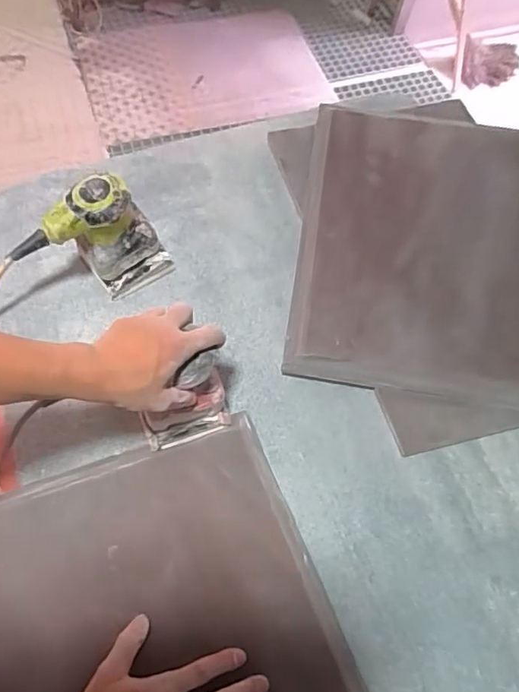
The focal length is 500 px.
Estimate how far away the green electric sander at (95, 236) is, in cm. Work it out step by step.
Endpoints: (70, 187), (136, 289)
Physical span ~ 15.9 cm
Span in the image = sqrt((136 - 70)**2 + (289 - 187)**2) = 121 px
Depth = focal length * physical span / span in the image = 500 * 15.9 / 121 = 65.7 cm
